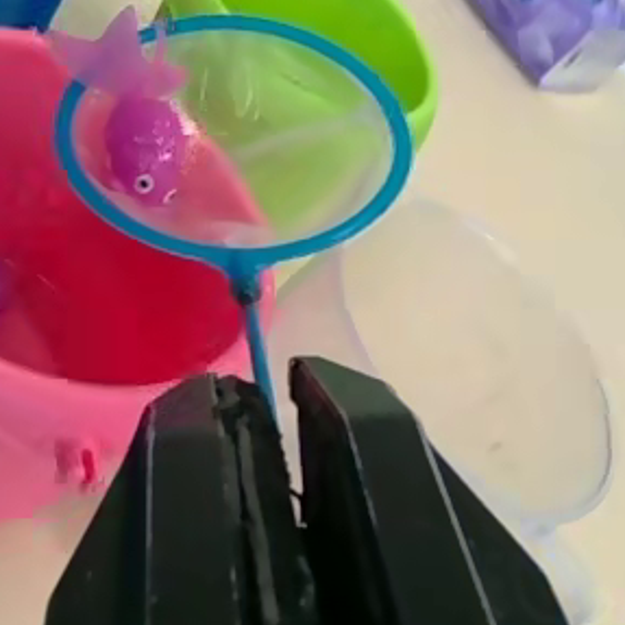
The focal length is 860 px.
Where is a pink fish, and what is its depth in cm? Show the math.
Location: (146, 131)
Edge pixels: (106, 31), (177, 188)
Span in the image = sqrt((177 - 106)**2 + (188 - 31)**2) = 172 px
Physical span ~ 3.8 cm
Distance = focal length * physical span / span in the image = 860 * 3.8 / 172 = 19.0 cm
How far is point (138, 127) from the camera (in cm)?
17.9
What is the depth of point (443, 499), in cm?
6.6
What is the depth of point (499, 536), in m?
0.065
